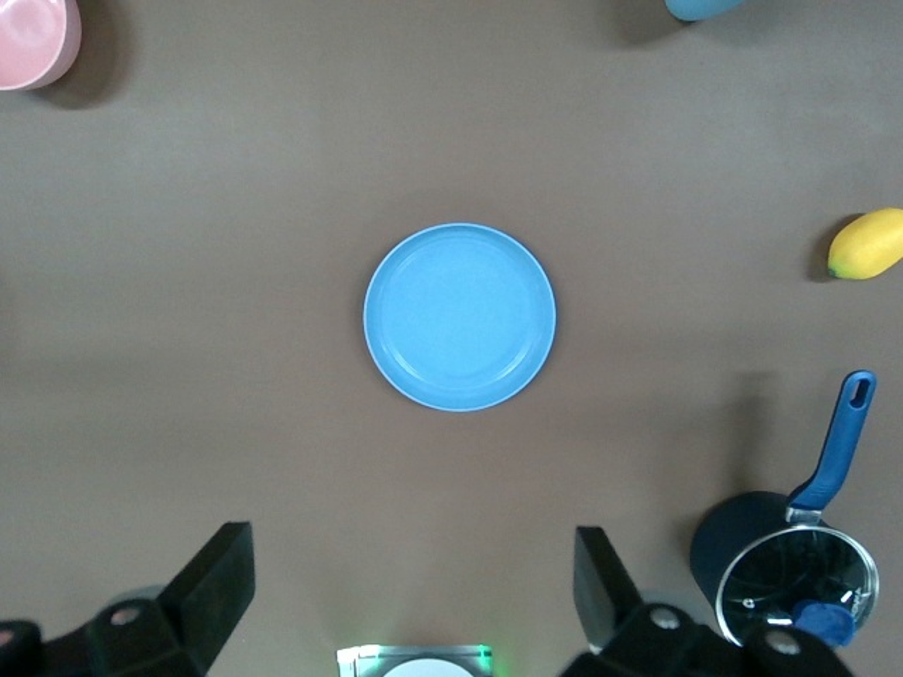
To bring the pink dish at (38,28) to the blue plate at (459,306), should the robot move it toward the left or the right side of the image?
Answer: right
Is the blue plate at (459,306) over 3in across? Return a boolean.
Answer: true
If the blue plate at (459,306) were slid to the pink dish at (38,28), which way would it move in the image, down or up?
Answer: up
